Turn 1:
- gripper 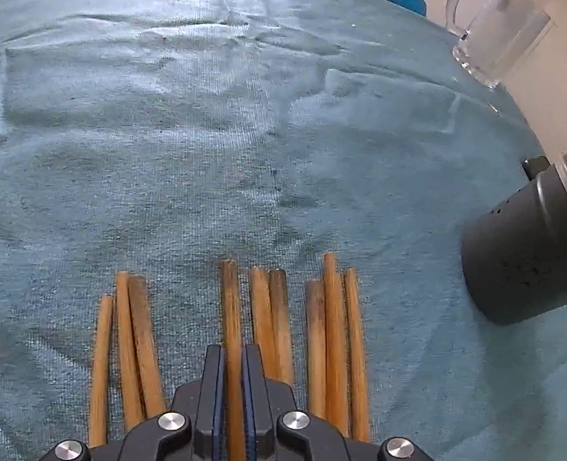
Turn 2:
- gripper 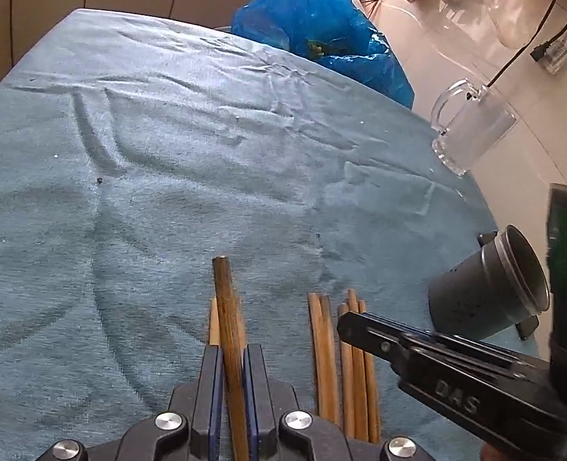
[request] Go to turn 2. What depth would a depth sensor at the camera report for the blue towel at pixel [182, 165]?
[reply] I'd estimate 24.6 centimetres.
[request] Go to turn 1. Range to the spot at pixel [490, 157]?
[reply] About 26.8 centimetres from the camera.
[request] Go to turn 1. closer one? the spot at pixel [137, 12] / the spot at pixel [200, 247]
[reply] It's the spot at pixel [200, 247].
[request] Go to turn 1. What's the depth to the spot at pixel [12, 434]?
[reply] It's about 8.0 centimetres away.
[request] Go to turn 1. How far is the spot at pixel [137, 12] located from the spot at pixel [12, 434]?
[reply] My estimate is 29.9 centimetres.
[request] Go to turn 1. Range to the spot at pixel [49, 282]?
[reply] Roughly 11.4 centimetres from the viewpoint.
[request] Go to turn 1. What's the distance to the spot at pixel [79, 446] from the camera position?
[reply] About 5.5 centimetres from the camera.
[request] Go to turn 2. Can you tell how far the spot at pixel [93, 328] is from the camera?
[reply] That's 15.2 centimetres.
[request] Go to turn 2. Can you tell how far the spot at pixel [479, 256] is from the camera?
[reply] It's roughly 25.5 centimetres from the lens.
